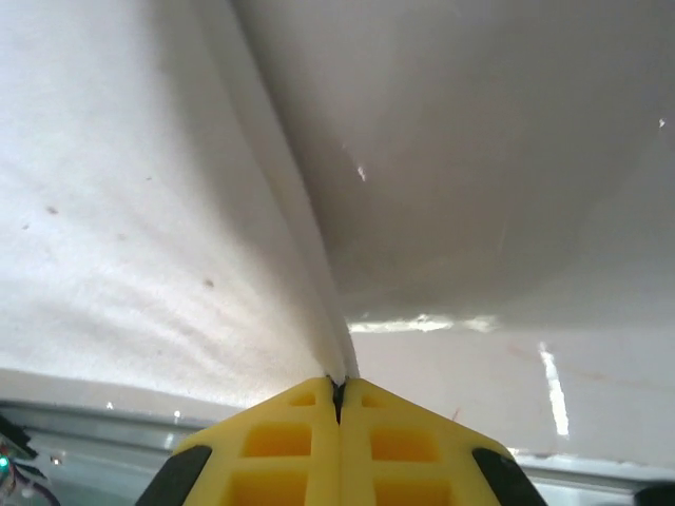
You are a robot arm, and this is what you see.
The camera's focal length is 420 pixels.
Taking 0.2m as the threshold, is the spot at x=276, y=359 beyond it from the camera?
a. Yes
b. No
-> b
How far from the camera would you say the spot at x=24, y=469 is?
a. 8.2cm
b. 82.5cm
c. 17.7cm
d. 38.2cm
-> d
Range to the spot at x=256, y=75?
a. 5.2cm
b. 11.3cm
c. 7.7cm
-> c
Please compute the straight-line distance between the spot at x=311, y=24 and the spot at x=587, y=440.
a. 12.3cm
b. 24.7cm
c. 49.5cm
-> a
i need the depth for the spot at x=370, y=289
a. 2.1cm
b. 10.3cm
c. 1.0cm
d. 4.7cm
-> b
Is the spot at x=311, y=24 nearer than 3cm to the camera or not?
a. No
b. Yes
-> a
